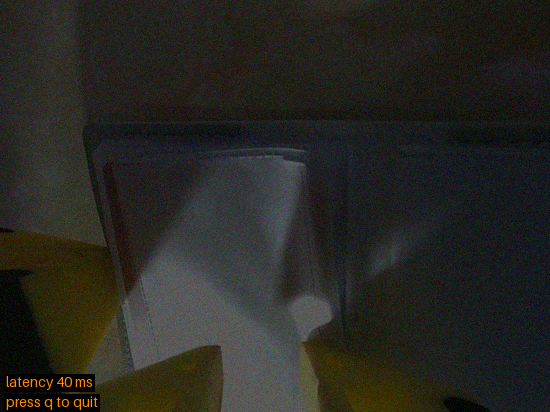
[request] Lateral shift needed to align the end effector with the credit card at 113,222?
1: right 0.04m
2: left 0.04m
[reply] 2
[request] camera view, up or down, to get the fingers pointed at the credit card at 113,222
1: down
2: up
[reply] 2
